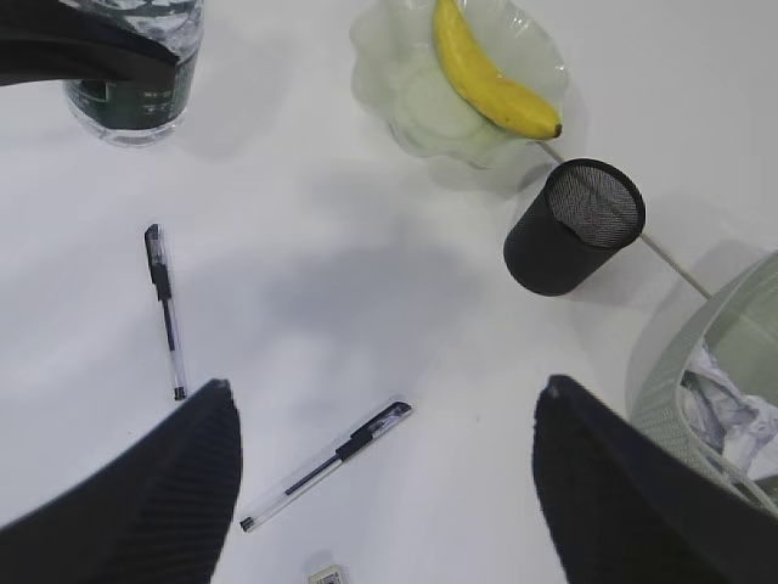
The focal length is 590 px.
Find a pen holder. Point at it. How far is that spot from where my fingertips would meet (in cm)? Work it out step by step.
Where the fingertips would meet: pixel (385, 394), depth ≈ 12.1 cm
Pen holder: pixel (587, 213), depth ≈ 54.0 cm
Ahead = object depth − fingertip depth = 54.0 − 12.1 = 41.9 cm
Right of the fingertips ≈ 17.8 cm
Down from the fingertips ≈ -7.6 cm
Total distance = √(ahead² + right² + down²) = √(41.9² + 17.8² + (-7.6)²) = 46.2 cm
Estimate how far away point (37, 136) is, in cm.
54.2
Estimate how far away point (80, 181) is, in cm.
52.9
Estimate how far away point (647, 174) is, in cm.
62.6
